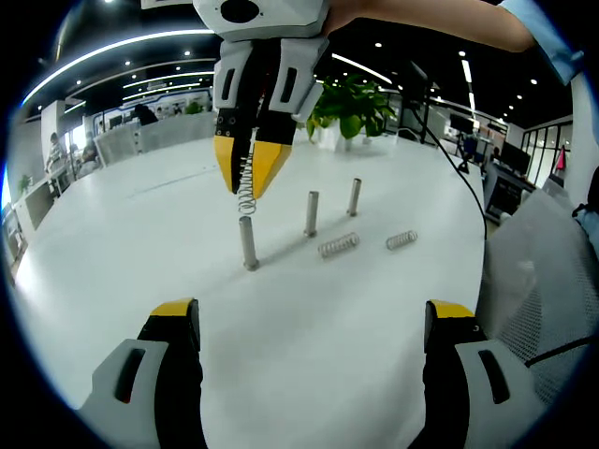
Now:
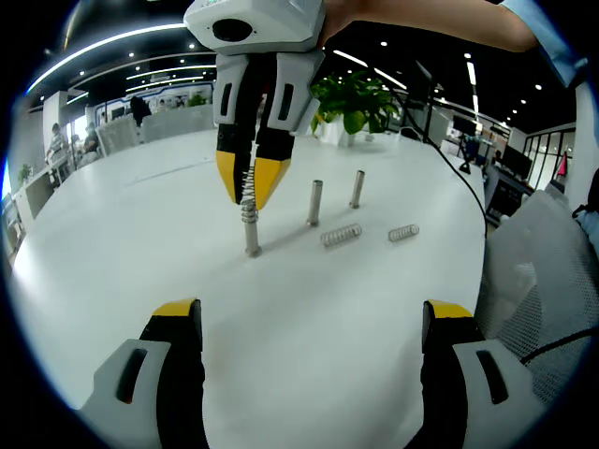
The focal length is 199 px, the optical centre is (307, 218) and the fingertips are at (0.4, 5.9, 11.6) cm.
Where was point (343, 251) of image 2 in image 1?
[341, 262]
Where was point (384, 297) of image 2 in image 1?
[382, 306]
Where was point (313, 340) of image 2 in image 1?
[311, 349]
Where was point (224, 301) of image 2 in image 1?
[223, 314]
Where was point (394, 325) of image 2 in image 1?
[392, 332]
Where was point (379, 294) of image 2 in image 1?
[377, 303]
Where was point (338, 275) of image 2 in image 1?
[336, 286]
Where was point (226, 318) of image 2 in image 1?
[226, 329]
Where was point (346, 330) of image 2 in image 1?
[345, 339]
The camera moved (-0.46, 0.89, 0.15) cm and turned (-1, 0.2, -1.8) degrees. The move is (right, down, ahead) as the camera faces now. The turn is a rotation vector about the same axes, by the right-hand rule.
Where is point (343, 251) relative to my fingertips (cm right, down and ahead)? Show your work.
In image 1: (341, 262)
Lens distortion: small
Without the rotation = (341, 262) rotated by (1, -0.2, 1.8) degrees = (339, 259)
Parallax in y = 259 − 251 = 8 px, too small to triangulate
Depth by eye ≈ 21.9 cm
Right of the camera ≈ 4.1 cm
Down from the camera ≈ 3.7 cm
From the fingertips = (right, down, depth) − fingertips = (4.1, 3.7, 21.9) − (0.4, 5.9, 11.6) = (3.7, -2.2, 10.3) cm
Between the fingers? no
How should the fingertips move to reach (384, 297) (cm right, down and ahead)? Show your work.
In image 1: (382, 306)
Lens distortion: too large to triangulate
Depth by eye ≈ 16.6 cm
Right of the camera ≈ 7.2 cm
Down from the camera ≈ 7.5 cm
From the fingertips = (right, down, depth) − fingertips = (7.2, 7.5, 16.6) − (0.4, 5.9, 11.6) = (6.8, 1.6, 5.0) cm
Between the fingers? no
